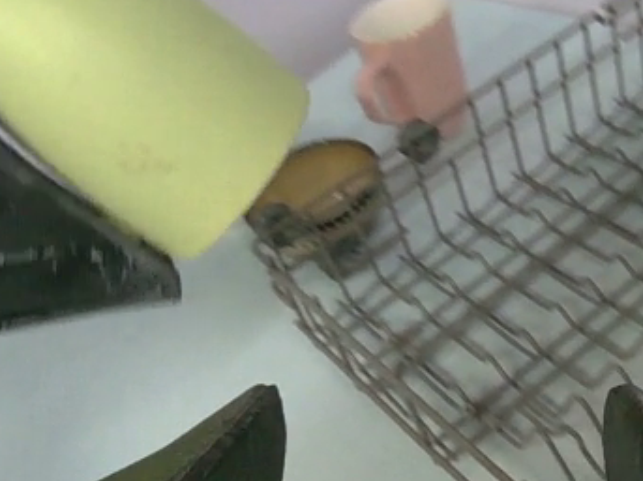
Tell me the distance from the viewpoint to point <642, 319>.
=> 48.1 centimeters
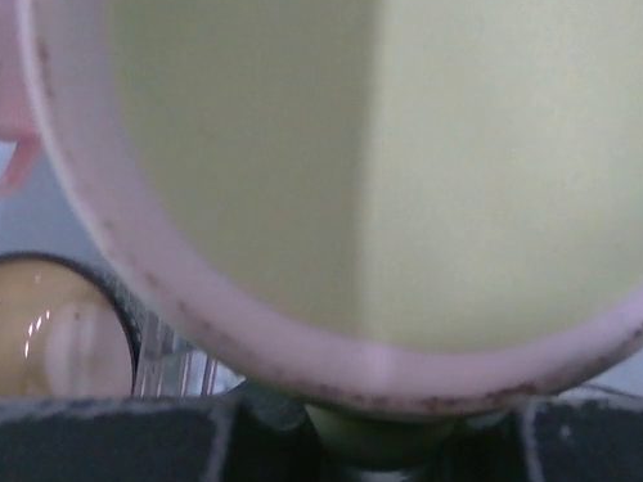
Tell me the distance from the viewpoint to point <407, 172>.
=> 5.6 centimeters
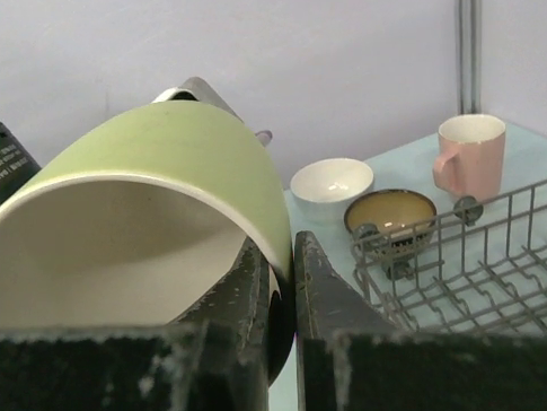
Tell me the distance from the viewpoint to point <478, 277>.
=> 55.6 centimeters
